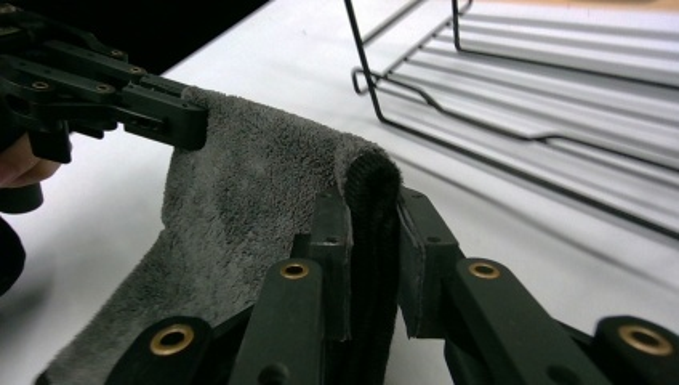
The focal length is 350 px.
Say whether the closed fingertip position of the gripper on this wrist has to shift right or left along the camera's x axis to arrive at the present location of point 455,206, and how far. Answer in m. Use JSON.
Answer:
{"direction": "right", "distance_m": 0.061}

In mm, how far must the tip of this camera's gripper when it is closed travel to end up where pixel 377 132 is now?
169

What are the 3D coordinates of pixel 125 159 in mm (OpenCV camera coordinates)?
(-222, -34, 361)

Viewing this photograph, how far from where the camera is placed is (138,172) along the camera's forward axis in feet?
1.109

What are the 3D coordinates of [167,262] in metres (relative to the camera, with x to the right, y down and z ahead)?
(-0.098, 0.040, 0.199)

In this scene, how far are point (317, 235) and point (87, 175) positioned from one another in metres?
0.388

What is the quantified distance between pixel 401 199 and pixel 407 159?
151 millimetres

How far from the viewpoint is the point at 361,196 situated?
0.092 metres

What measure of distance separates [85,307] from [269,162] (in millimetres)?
197

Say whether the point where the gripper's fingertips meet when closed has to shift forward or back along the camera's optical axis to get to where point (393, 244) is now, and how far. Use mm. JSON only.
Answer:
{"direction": "back", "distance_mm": 20}

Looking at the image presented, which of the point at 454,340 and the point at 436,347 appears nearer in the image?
the point at 454,340

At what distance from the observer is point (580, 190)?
7.50 inches

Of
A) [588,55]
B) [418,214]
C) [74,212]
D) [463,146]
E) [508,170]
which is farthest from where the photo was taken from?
[74,212]

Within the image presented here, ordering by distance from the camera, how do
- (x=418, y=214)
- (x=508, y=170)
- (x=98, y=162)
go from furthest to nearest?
(x=98, y=162)
(x=508, y=170)
(x=418, y=214)

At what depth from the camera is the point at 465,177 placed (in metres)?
0.219

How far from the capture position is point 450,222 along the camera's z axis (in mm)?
202

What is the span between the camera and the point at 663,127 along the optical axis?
7.88 inches

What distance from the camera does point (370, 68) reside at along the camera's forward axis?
333mm

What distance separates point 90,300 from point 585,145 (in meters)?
0.344

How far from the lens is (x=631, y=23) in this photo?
266 mm

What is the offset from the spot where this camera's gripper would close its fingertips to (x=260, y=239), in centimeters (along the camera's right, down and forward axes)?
(-4.3, 1.4, 3.8)

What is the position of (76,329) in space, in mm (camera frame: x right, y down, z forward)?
(-177, 92, 233)

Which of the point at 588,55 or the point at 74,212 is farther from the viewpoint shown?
the point at 74,212

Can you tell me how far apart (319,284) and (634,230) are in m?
0.182

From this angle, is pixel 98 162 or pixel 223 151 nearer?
pixel 223 151

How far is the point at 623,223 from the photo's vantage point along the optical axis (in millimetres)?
172

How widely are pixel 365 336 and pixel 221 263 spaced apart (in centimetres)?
10.4
